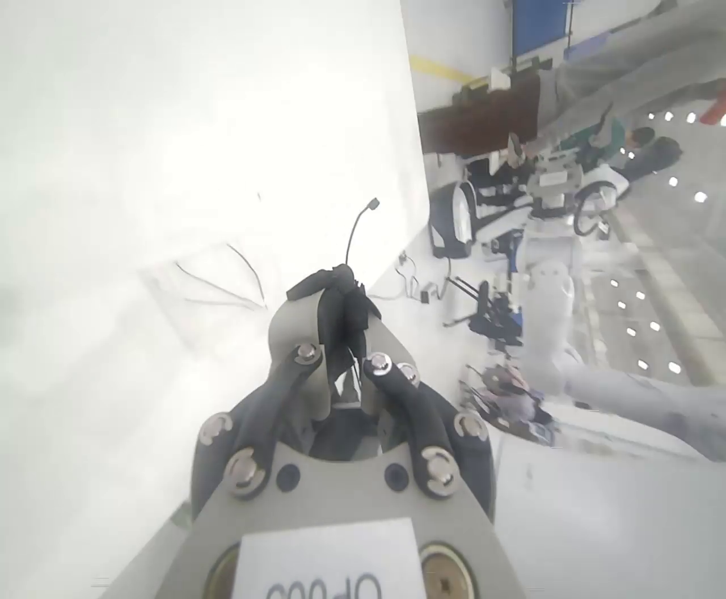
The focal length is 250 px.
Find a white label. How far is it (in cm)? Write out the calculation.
Pixel: (366, 560)
Opposite edges: (239, 558), (418, 558)
Span in pixels = 418 - 239 = 179 px
Actual span ≈ 3.4 cm
Distance from the camera = focal length * actual span / span in pixels = 250 * 3.4 / 179 = 4.7 cm
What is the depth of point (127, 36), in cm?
18.8
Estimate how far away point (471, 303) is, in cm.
353.5
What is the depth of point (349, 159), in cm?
40.8
